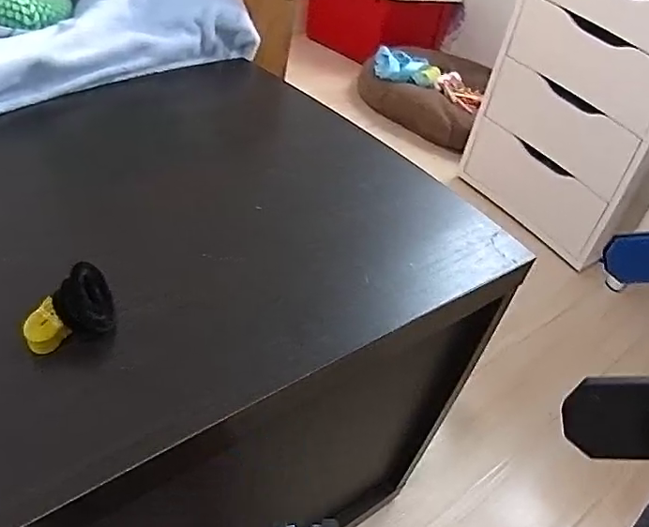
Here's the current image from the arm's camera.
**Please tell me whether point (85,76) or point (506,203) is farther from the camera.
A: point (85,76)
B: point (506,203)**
B

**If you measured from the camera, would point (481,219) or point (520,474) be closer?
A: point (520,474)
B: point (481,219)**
B

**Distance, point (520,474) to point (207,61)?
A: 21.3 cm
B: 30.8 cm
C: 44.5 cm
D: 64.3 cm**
D

